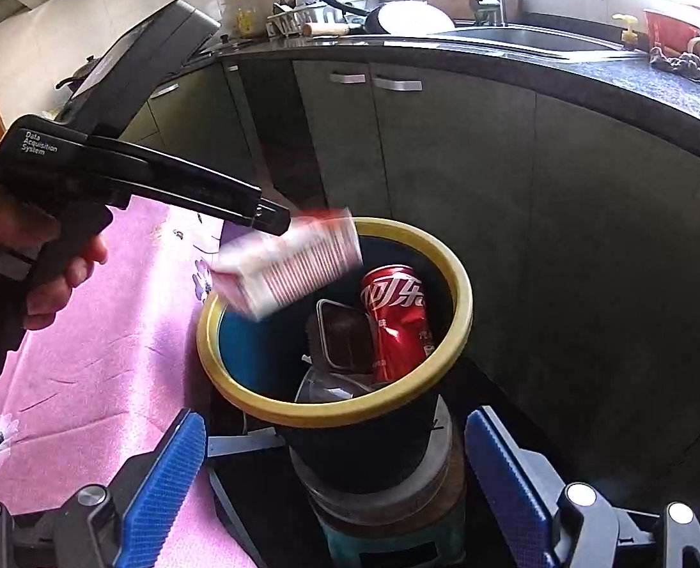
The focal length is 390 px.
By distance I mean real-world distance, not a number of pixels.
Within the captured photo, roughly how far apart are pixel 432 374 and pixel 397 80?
0.613m

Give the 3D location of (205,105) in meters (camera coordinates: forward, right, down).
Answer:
(1.725, -0.700, -0.899)

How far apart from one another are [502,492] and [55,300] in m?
0.205

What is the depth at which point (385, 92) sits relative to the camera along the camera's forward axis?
2.385 feet

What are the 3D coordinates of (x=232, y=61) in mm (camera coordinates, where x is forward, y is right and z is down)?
(1465, -493, -981)

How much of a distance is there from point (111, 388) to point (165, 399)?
0.041 meters

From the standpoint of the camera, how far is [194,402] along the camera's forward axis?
11.47 inches

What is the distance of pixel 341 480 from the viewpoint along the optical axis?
0.416 m

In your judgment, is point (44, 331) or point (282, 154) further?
point (282, 154)

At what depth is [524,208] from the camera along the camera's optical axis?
0.560m

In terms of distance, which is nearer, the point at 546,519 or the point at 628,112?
the point at 546,519

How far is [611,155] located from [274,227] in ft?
1.316

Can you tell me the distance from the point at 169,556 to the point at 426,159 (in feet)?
2.401

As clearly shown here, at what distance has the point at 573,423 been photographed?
64.9cm

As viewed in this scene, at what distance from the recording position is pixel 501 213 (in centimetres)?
61.4

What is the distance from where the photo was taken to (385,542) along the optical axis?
48.0cm

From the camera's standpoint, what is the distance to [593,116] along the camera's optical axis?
37.2 centimetres

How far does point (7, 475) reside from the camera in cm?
17.6

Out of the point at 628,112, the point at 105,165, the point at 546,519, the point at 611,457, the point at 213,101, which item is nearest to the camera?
the point at 546,519

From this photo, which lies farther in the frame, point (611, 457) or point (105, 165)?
point (611, 457)

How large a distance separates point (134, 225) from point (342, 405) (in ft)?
1.088

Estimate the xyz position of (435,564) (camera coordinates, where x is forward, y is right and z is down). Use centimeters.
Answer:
(60.9, 17.3, 53.6)

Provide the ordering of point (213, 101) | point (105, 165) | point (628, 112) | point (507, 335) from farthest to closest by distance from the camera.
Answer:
point (213, 101) > point (507, 335) > point (628, 112) > point (105, 165)
